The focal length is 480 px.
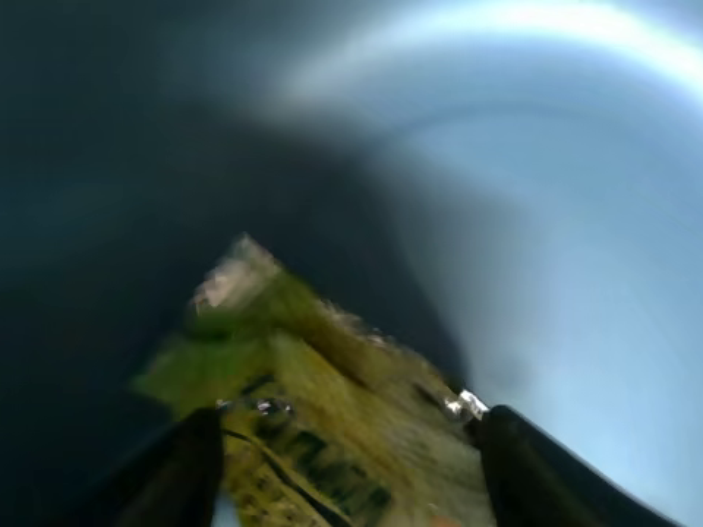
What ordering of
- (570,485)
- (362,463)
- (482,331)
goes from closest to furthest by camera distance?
1. (570,485)
2. (362,463)
3. (482,331)

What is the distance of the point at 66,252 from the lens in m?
0.08

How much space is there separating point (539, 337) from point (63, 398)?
0.331 ft

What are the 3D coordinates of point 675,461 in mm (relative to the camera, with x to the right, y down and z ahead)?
(77, 47, 113)

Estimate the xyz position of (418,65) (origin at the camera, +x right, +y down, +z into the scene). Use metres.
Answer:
(0.015, -0.045, 0.107)

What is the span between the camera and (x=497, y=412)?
89 millimetres

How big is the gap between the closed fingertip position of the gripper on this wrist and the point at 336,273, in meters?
0.03

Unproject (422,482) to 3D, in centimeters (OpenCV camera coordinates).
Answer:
(1.3, 4.1, 9.0)

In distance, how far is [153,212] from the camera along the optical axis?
0.09 m

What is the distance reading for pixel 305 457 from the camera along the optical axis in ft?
0.29

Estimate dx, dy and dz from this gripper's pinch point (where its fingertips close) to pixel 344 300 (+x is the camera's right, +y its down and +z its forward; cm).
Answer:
(0.0, -2.5, 1.1)

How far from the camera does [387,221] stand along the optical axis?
110 mm

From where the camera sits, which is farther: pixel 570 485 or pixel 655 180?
pixel 655 180

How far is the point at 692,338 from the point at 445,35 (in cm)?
9.3

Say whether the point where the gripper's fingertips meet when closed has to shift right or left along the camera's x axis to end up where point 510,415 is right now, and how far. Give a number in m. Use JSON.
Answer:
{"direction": "right", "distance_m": 0.031}

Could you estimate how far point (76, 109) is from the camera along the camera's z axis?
0.08m

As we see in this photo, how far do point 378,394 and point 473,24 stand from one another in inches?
3.24

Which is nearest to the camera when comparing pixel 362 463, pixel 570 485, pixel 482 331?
pixel 570 485

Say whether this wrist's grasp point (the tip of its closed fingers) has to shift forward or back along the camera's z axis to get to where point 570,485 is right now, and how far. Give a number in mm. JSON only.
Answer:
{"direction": "back", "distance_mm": 33}

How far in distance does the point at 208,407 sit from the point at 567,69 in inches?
4.22

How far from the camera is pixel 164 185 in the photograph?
0.307 ft

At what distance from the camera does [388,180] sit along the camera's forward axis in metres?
0.11

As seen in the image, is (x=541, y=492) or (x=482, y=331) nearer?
(x=541, y=492)

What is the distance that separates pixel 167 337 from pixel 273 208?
3.5 centimetres

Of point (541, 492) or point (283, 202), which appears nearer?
point (541, 492)

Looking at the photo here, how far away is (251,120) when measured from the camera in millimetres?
99
